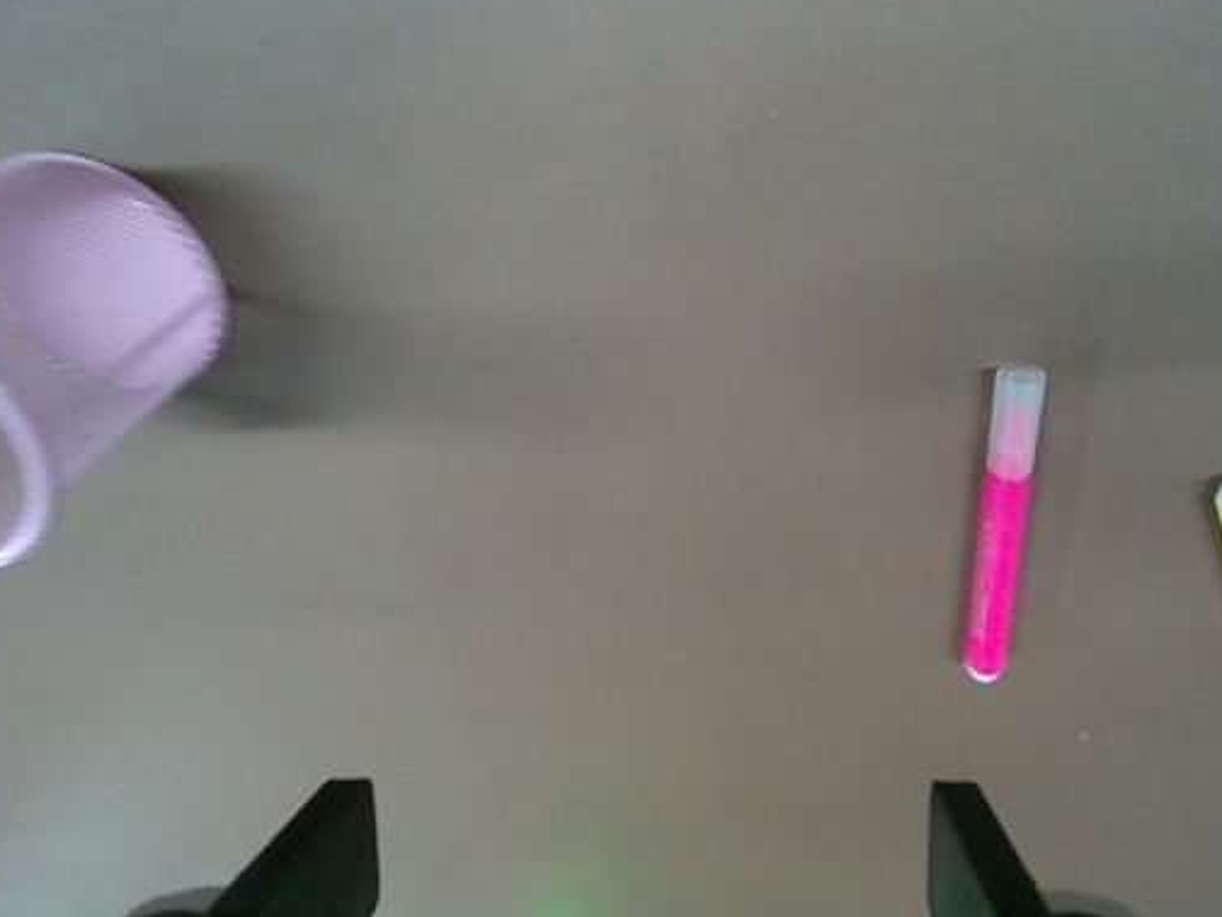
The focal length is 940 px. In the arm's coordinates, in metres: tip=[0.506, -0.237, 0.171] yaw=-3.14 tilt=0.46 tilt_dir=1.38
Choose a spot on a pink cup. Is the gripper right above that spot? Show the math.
Pink cup: at (78, 297)
Going straight down, the gripper lands at: (727, 397)
Gap right in the image ~ -0.171 m
Gap up in the image ~ 0.055 m
Image right, in the arm's axes = (cos(yaw), sin(yaw)) = (cos(-3.14), sin(-3.14)) = (-1.000, -0.002)
Image up, in the arm's axes = (-sin(yaw), cos(yaw)) = (0.002, -1.000)
Move = gap right * image right + gap up * image up = -0.171 * (-1.000, -0.002) + 0.055 * (0.002, -1.000) = (0.171, -0.055) m
Target = tip + move = (0.506, -0.237) + (0.171, -0.055) = (0.677, -0.292) m
Length of the move = sqrt(0.171**2 + (-0.055)**2) = 0.180 m
Lined up (within 0.02 m)? 0.180 >= 0.02, so no
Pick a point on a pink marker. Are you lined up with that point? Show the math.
Pink marker: at (1021, 386)
Going straight down, the gripper lands at: (727, 397)
Gap right in the image ~ 0.095 m
Gap up in the image ~ 0.009 m
Image right, in the arm's axes = (cos(yaw), sin(yaw)) = (cos(-3.14), sin(-3.14)) = (-1.000, -0.002)
Image up, in the arm's axes = (-sin(yaw), cos(yaw)) = (0.002, -1.000)
Move = gap right * image right + gap up * image up = 0.095 * (-1.000, -0.002) + 0.009 * (0.002, -1.000) = (-0.095, -0.009) m
Target = tip + move = (0.506, -0.237) + (-0.095, -0.009) = (0.411, -0.246) m
Length of the move = sqrt((-0.095)**2 + (-0.009)**2) = 0.095 m
Lined up (within 0.02 m)? 0.095 >= 0.02, so no
